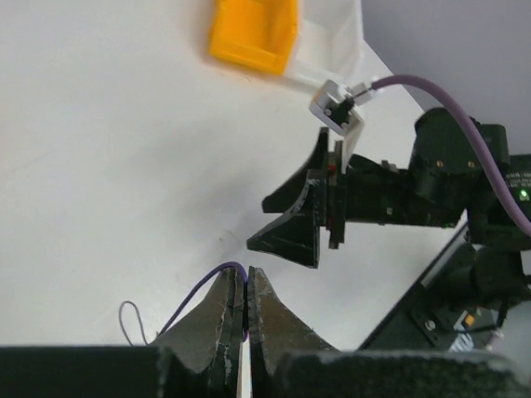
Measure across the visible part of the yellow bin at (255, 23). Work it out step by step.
Physical size ~ 12.6 cm
Edges: (213, 23), (295, 39)
Size in the image = sqrt((295 - 213)**2 + (39 - 23)**2) = 84 px
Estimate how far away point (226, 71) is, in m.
0.638
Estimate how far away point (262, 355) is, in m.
0.069
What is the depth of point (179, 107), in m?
0.586
